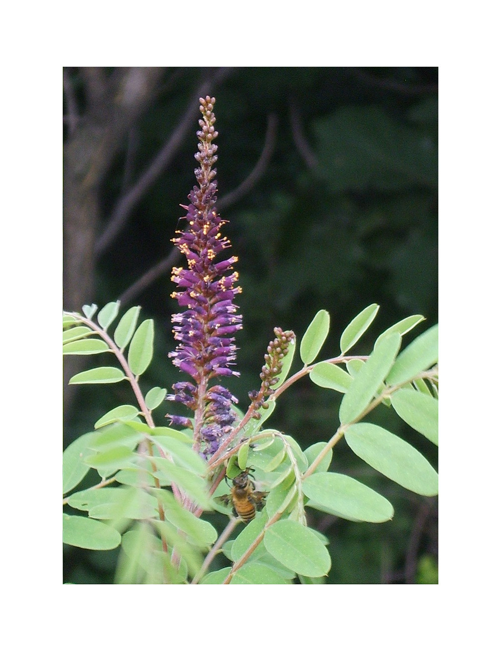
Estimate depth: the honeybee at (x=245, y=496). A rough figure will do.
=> Approximately 27 centimetres.
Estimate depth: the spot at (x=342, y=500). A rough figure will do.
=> Approximately 26 centimetres.
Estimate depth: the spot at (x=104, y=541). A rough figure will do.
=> Approximately 27 centimetres.
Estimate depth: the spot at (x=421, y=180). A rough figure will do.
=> Approximately 40 centimetres.
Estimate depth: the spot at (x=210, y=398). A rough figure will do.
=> Approximately 28 centimetres.
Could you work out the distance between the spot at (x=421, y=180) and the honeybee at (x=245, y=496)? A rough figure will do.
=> The distance is about 18 centimetres.
